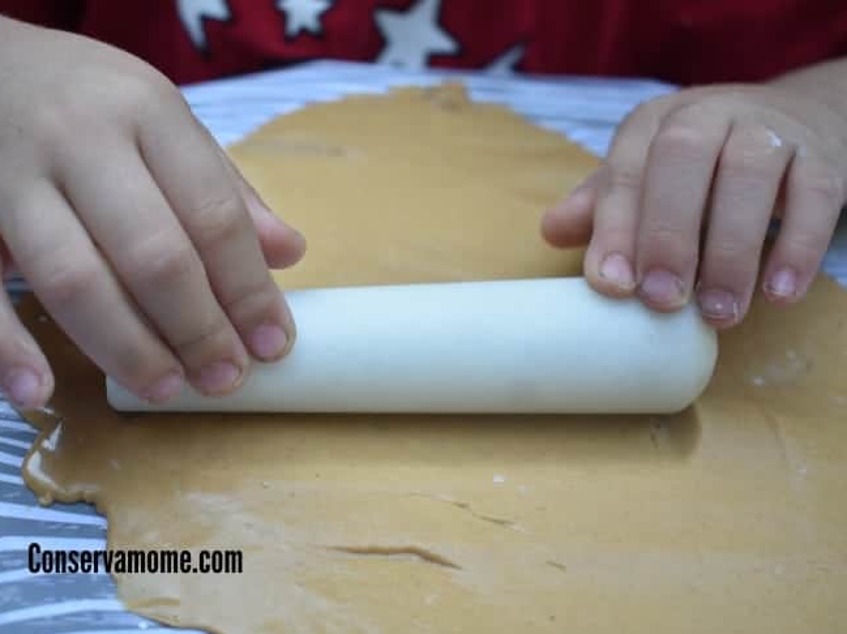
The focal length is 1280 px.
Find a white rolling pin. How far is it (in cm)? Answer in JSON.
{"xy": [473, 351], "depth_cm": 31.5}
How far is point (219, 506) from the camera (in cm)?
30.9
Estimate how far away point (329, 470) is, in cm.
31.8
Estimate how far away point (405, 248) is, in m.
0.38
